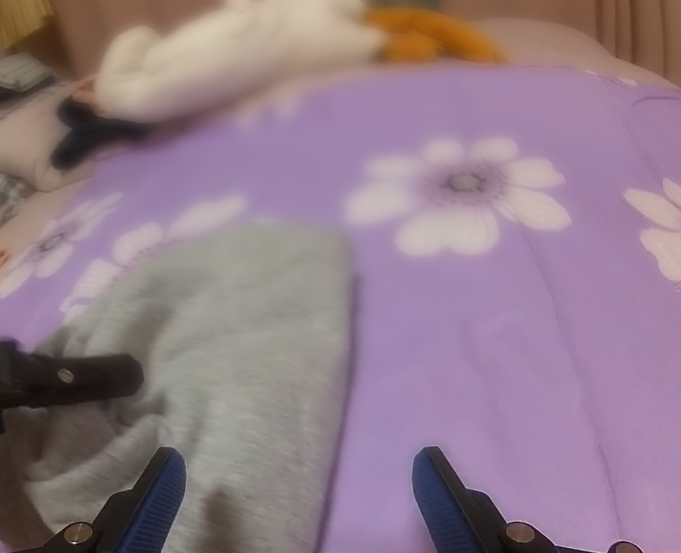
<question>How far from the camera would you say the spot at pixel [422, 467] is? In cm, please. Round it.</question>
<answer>Maybe 10 centimeters.</answer>
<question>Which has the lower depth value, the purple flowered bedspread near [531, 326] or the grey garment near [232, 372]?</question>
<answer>It's the grey garment.</answer>
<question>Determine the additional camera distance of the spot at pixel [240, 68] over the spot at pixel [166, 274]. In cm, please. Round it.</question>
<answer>by 38 centimeters</answer>
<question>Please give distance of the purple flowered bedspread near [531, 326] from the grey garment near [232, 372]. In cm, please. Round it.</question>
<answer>That's roughly 19 centimeters.</answer>
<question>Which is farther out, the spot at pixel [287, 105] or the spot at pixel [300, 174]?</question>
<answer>I think the spot at pixel [287, 105].</answer>
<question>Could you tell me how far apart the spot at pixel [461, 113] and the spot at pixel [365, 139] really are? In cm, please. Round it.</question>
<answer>I get 15 centimeters.</answer>
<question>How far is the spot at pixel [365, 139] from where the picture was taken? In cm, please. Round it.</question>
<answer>The depth is 54 centimeters.</answer>
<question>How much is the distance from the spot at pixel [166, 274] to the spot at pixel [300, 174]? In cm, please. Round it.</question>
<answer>Close to 29 centimeters.</answer>
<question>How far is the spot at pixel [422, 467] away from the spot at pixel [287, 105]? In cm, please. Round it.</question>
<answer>My estimate is 65 centimeters.</answer>
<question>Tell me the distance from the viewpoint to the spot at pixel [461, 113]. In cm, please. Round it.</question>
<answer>54 centimeters.</answer>
